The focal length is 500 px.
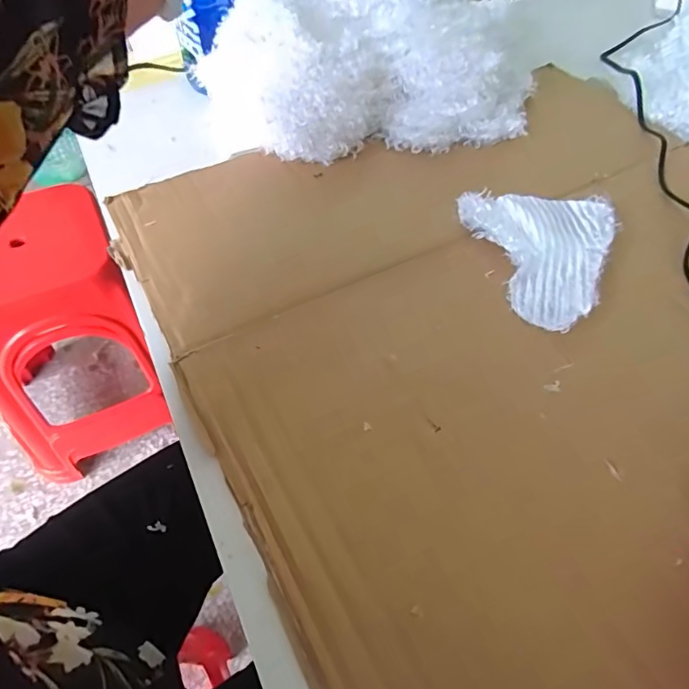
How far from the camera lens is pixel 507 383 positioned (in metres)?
0.315

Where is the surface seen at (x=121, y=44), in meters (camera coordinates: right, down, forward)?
(-0.112, -0.151, 0.252)

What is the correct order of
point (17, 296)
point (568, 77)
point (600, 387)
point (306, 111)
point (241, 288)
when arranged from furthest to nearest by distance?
point (17, 296)
point (568, 77)
point (306, 111)
point (241, 288)
point (600, 387)

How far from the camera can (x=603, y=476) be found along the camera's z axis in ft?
0.917

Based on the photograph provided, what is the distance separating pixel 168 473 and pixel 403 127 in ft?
1.326

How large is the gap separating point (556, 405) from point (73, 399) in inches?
48.91

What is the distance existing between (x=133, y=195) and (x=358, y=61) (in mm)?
229

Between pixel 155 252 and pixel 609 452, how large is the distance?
344mm

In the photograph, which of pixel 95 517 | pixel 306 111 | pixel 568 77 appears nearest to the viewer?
pixel 306 111

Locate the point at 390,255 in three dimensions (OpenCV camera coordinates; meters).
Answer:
(0.036, -0.069, 0.390)

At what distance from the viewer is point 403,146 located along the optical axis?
0.471 meters

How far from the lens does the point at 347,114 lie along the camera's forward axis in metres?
0.437

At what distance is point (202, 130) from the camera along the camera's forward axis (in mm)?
503

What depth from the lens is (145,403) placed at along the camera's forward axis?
1.034 metres

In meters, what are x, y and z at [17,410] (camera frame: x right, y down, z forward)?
(-0.604, 0.122, 0.923)

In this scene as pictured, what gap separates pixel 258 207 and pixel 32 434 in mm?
814

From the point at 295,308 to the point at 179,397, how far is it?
100 millimetres

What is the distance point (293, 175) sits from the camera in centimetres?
44.9

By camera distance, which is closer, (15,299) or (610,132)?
(610,132)

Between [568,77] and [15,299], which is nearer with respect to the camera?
[568,77]

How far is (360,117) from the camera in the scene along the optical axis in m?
0.443

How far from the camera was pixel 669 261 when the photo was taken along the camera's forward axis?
38.2cm

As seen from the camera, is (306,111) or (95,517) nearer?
(306,111)
